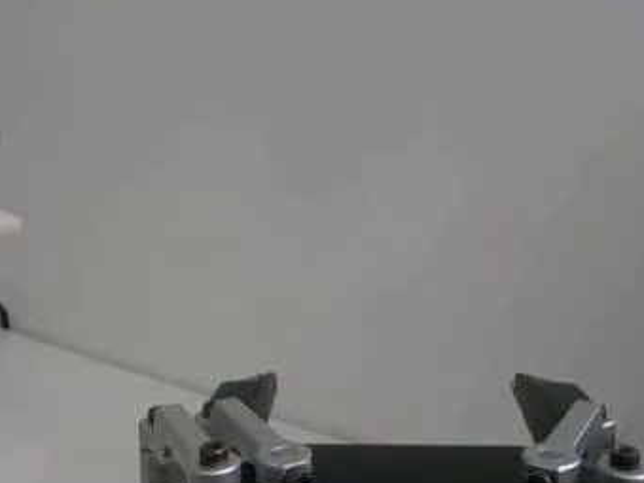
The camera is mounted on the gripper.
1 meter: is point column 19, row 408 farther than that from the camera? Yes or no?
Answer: no
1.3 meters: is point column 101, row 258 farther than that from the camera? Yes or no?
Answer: no
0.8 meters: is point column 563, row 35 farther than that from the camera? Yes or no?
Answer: no
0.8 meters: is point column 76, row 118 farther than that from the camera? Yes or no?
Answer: no
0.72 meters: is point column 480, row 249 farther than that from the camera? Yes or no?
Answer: no
